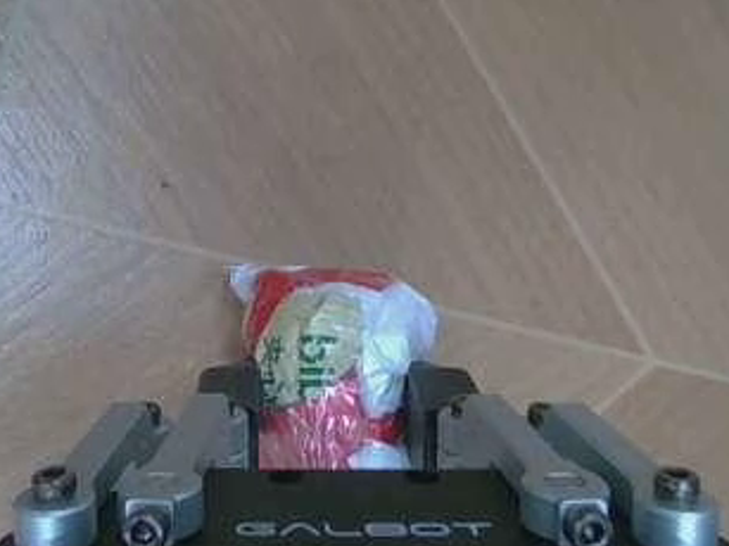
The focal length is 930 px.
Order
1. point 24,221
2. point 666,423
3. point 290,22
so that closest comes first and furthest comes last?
point 24,221 → point 290,22 → point 666,423

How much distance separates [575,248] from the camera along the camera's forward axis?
0.283 m

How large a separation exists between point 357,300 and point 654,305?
0.407ft

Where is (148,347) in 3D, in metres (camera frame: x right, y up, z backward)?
(-0.055, -0.019, -0.237)

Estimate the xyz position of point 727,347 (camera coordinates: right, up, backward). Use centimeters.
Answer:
(11.1, -2.2, -30.1)

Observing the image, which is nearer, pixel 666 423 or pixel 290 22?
pixel 290 22

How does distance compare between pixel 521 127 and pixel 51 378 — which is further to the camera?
pixel 521 127

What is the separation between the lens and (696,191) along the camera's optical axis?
30.0 cm

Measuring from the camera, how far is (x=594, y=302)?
285 millimetres

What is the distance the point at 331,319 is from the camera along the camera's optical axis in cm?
19.9

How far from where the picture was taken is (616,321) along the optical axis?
0.287 m

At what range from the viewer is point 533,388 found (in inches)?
10.85

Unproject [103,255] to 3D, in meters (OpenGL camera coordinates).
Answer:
(-0.067, 0.005, -0.234)

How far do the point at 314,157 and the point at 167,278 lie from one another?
0.053 meters

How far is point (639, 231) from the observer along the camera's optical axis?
292 millimetres

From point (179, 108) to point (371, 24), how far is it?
62 millimetres

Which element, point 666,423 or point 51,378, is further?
point 666,423

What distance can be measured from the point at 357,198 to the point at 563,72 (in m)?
0.079

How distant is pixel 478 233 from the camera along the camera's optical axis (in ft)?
0.892

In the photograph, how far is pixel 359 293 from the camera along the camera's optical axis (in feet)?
0.686

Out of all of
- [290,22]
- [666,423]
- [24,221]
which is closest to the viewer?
[24,221]

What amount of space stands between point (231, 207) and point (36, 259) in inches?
2.05

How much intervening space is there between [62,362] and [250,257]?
5.5 cm
